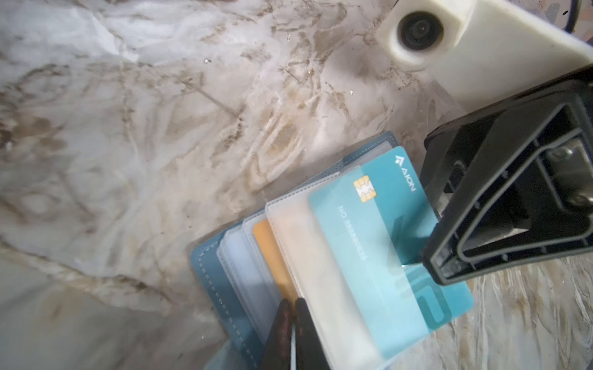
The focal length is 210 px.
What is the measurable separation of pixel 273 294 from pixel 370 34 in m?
0.21

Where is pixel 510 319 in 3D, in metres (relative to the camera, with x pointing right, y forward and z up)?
(0.176, 0.167, -0.094)

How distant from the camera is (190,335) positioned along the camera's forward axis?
0.293 ft

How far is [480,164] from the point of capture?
0.09 m

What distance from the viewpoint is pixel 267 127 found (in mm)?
126

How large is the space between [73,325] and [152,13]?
14.5 centimetres

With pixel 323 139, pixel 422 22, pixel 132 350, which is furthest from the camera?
pixel 323 139

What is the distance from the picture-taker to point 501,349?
155mm

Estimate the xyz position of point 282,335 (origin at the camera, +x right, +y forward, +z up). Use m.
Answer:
(-0.003, 0.073, -0.046)

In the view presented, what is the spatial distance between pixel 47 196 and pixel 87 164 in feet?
0.06

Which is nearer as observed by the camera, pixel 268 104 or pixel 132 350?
pixel 132 350

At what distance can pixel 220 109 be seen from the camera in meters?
0.12

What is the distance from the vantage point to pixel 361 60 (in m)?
0.17

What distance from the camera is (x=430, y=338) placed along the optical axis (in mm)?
134

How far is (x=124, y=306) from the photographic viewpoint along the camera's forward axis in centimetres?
8.4

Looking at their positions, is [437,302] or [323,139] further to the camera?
[323,139]

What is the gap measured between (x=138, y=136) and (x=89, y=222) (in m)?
0.04
